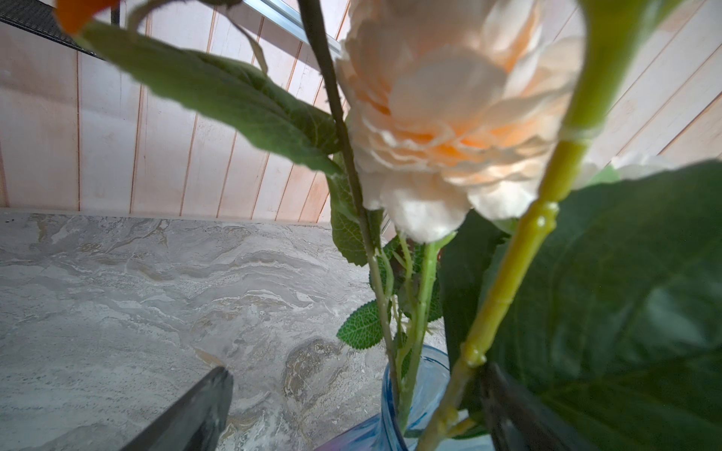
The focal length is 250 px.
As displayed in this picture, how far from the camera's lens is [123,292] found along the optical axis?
339 millimetres

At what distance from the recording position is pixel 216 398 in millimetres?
83

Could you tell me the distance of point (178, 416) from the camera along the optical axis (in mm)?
69

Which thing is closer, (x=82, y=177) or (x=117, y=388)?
(x=117, y=388)

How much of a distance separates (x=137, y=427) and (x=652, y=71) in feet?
3.239

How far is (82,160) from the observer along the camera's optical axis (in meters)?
0.391

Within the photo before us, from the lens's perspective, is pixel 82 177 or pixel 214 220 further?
pixel 214 220

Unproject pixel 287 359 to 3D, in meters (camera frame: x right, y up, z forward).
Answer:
(-0.100, -0.177, 0.378)

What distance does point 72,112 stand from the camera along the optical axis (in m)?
0.357

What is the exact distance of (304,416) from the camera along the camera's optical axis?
331 mm

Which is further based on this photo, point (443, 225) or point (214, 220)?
point (214, 220)

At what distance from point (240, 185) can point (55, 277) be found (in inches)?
12.44

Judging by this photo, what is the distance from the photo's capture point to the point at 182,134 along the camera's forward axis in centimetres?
44.9

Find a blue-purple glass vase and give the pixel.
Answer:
(420, 386)

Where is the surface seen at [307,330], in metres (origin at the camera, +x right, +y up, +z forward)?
(-0.080, -0.157, 0.433)

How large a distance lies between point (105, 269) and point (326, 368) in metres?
0.342

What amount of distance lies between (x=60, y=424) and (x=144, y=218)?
30.7 cm

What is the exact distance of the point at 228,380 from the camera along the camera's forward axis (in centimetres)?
9.2
